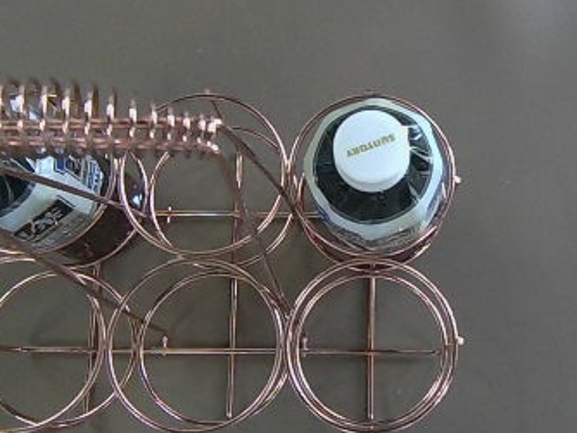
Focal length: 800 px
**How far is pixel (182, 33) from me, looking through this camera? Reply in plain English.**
The depth of pixel (182, 33) is 55.8 cm.

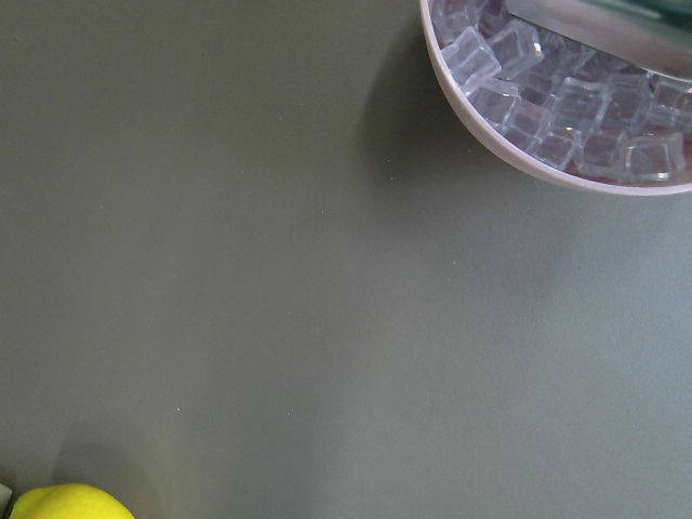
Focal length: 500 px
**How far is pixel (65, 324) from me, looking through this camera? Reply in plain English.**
The depth of pixel (65, 324) is 32.3 cm.

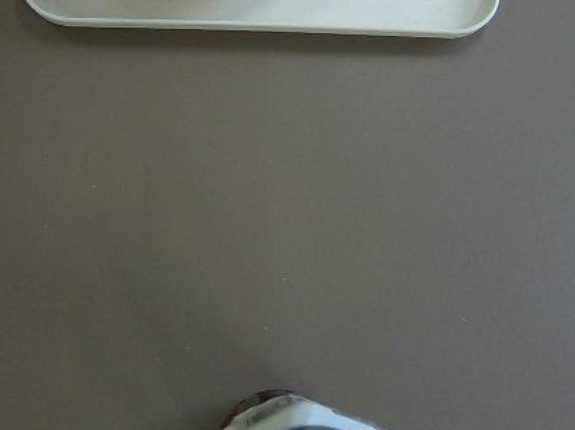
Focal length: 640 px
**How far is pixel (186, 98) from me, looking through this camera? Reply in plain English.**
The depth of pixel (186, 98) is 38.6 cm.

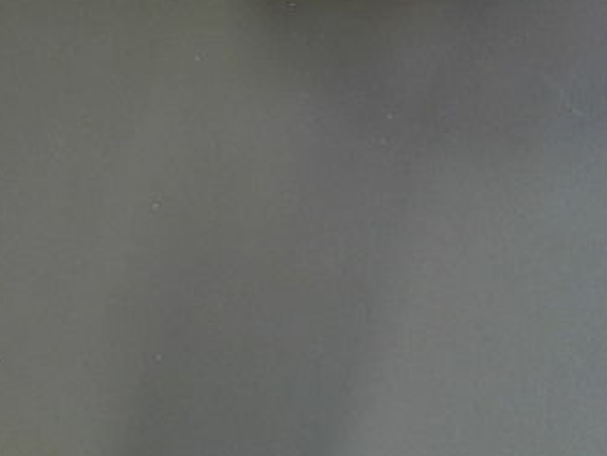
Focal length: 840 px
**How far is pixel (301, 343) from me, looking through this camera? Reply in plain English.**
The depth of pixel (301, 343) is 35.9 cm.

